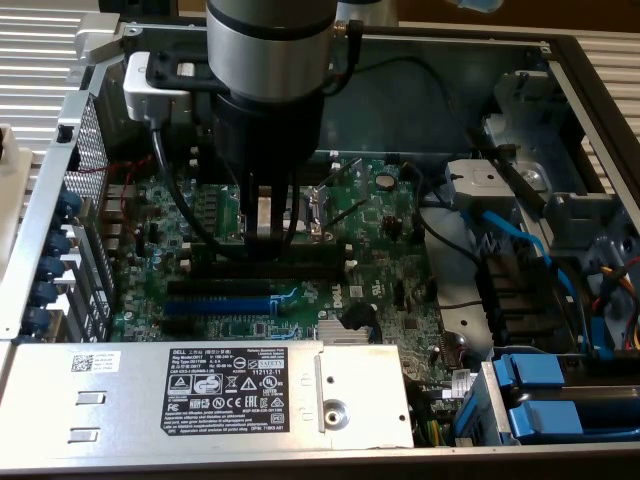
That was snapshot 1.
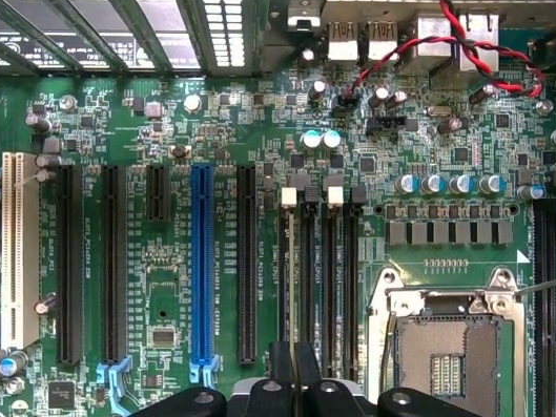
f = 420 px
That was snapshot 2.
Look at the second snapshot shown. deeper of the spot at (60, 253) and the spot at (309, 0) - the spot at (60, 253)
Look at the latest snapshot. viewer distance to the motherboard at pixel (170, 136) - 7.7 inches
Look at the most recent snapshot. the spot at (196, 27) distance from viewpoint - 5.6 inches
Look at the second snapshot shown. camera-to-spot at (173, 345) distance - 7.7 inches
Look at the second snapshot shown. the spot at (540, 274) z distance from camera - 8.1 inches
